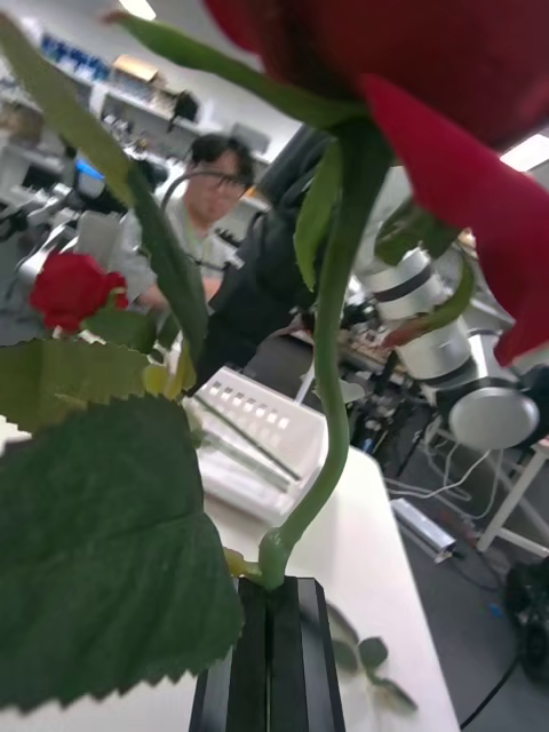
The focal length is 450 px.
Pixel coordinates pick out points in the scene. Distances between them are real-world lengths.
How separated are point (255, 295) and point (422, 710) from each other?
468 mm

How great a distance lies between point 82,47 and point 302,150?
6.31m

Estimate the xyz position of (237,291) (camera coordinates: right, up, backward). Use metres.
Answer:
(-0.030, 0.065, -0.387)

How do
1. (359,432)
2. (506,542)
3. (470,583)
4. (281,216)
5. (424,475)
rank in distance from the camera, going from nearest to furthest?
(281,216), (359,432), (470,583), (506,542), (424,475)

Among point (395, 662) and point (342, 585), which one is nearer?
point (395, 662)

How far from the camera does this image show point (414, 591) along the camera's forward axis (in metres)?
0.66

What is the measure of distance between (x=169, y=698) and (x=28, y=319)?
8.115 ft

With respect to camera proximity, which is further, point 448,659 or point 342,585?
point 448,659

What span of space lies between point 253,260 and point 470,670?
1951 mm

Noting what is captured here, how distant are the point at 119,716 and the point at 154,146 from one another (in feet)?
20.34

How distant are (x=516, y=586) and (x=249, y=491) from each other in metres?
2.04

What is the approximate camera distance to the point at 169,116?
5502 mm

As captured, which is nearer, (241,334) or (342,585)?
(241,334)

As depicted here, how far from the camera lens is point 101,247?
144.5 centimetres

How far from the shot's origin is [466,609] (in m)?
2.02

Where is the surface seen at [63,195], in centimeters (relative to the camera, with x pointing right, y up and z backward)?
(-106.5, 87.7, -227.4)

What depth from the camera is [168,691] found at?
378mm

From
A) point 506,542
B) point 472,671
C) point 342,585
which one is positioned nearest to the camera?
point 342,585

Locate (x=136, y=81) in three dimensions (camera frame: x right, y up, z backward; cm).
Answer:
(-164.9, 347.7, -541.4)

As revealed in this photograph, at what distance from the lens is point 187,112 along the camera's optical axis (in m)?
5.46

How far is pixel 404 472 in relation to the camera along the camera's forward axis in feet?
10.60

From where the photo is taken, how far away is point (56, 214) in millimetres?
2259

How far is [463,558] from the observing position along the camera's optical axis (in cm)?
244.0
